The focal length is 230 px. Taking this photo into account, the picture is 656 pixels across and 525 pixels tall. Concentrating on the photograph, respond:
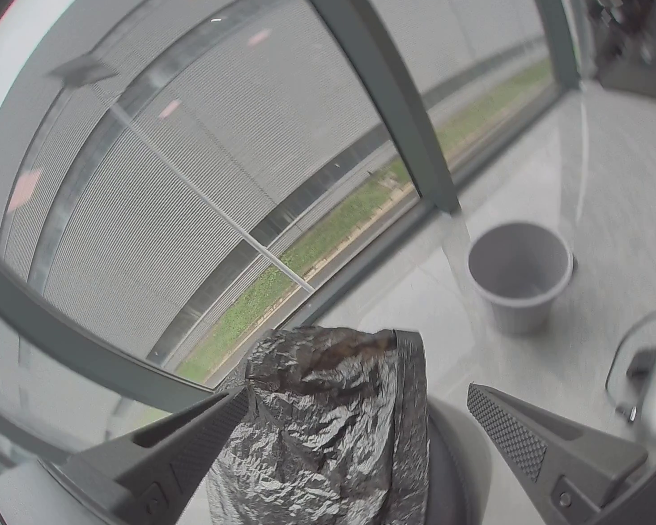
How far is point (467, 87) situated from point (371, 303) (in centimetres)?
103.8

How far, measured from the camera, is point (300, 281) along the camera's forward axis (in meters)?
0.960

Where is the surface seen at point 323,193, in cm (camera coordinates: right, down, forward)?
(-1.9, -25.2, 82.9)

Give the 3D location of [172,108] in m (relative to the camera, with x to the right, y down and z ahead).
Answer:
(-0.460, -0.447, 0.542)

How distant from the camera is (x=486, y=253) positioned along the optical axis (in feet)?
1.625

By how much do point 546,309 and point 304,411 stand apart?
0.508 metres

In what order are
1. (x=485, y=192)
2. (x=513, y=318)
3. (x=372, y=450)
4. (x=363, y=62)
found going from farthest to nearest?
(x=485, y=192) > (x=363, y=62) > (x=513, y=318) > (x=372, y=450)

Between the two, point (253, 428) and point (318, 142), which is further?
point (318, 142)

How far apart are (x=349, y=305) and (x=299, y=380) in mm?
711

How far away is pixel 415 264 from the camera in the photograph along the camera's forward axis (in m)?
0.826

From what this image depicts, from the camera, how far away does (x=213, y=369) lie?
102.4 centimetres

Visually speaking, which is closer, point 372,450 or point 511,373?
point 372,450

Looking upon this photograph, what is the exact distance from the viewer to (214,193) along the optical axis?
703 mm

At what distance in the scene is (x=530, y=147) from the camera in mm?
804

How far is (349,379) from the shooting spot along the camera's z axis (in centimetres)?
19.1

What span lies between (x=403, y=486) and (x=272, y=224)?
80.1 centimetres

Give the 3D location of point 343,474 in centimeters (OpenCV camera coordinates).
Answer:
(0.8, 16.7, 14.0)

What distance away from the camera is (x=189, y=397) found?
3.028 ft

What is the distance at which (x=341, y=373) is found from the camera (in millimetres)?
196

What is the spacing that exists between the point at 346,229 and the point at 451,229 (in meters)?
0.421

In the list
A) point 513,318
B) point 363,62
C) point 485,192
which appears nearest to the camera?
point 513,318

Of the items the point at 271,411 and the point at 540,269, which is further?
the point at 540,269

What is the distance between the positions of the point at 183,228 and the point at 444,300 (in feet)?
2.901
